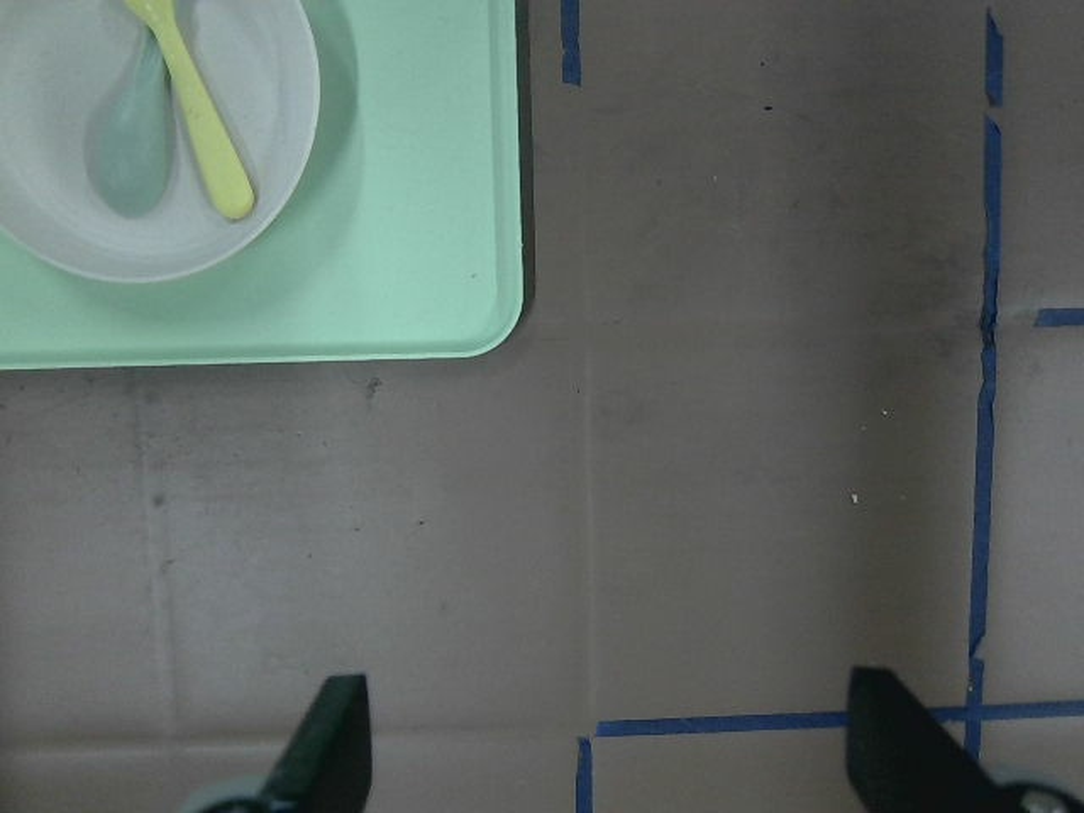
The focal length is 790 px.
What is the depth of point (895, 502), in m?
0.46
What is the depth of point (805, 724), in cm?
47.3
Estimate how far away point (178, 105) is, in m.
0.42
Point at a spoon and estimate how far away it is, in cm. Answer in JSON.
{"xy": [129, 136], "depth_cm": 42.7}
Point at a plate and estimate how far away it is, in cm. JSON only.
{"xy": [70, 51], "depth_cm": 42.1}
